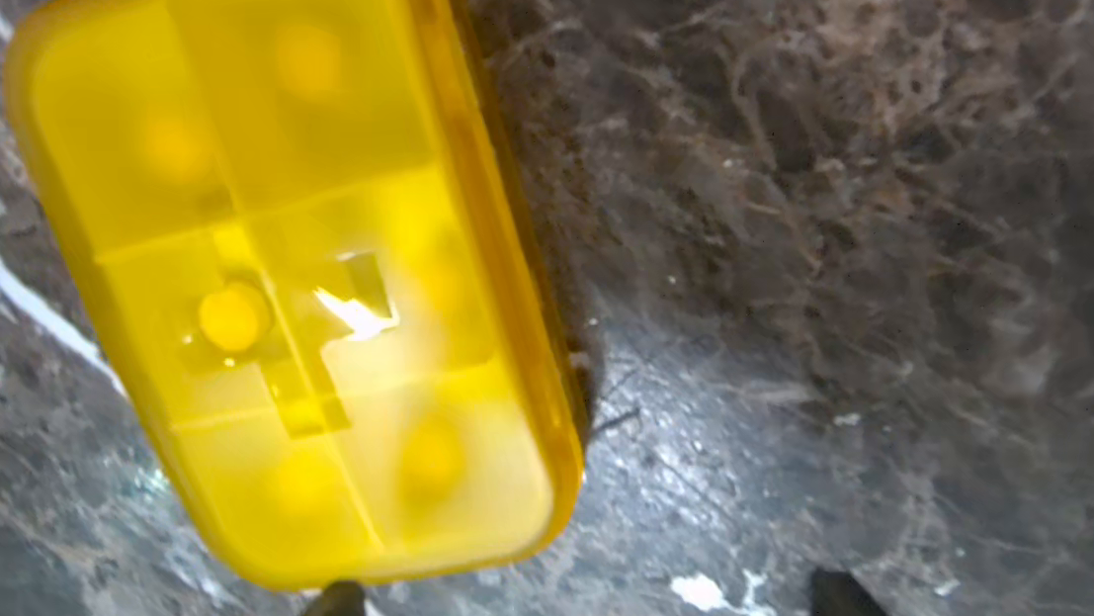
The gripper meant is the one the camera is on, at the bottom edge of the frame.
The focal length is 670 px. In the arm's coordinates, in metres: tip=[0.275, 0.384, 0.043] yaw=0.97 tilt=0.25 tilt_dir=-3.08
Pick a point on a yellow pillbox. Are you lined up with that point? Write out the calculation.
Yellow pillbox: at (292, 240)
Spot straight below the gripper: (620, 480)
Gap right in the image ≈ -0.047 m
Gap up in the image ≈ 0.046 m
Image right, in the arm's axes = (cos(yaw), sin(yaw)) = (cos(0.97), sin(0.97)) = (0.565, 0.825)
Image up, in the arm's axes = (-sin(yaw), cos(yaw)) = (-0.825, 0.565)
Move = gap right × image right + gap up × image up = -0.047 × (0.565, 0.825) + 0.046 × (-0.825, 0.565) = (-0.065, -0.013) m
Target = tip + move = (0.275, 0.384) + (-0.065, -0.013) = (0.210, 0.371) m
Length of the move = √((-0.065)² + (-0.013)²) = 0.066 m
Lined up (within 0.02 m)? 0.066 ≥ 0.02, so no
